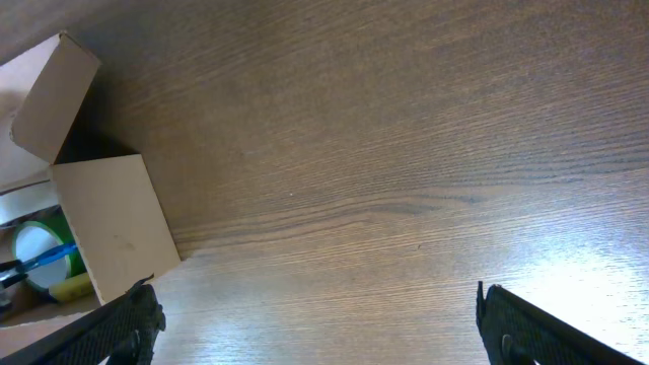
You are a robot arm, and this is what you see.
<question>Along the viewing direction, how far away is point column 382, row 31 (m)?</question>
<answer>Roughly 0.278 meters.</answer>
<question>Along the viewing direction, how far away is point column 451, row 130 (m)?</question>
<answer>Roughly 0.278 meters.</answer>
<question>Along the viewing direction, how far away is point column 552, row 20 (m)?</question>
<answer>Roughly 0.245 meters.</answer>
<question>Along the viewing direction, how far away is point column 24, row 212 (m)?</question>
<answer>Roughly 0.351 meters.</answer>
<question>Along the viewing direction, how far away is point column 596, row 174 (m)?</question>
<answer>Roughly 0.255 meters.</answer>
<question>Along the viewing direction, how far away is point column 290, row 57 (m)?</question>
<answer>Roughly 0.304 meters.</answer>
